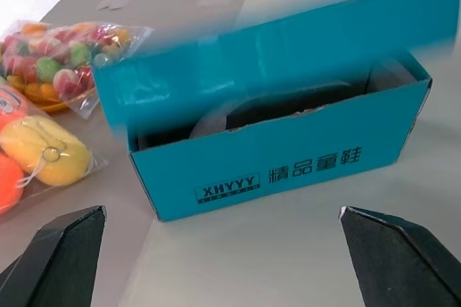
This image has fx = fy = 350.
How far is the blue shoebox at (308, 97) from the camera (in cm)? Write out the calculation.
Physical size ≈ 20.5 cm
Edge pixels: (128, 143), (423, 68)
Size in the image = √((423 - 128)² + (143 - 68)²) = 304 px
Depth = focal length · physical size / size in the image = 350 · 20.5 / 304 = 23.6 cm
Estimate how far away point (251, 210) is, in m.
0.284
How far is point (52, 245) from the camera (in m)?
0.072
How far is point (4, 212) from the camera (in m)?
0.356
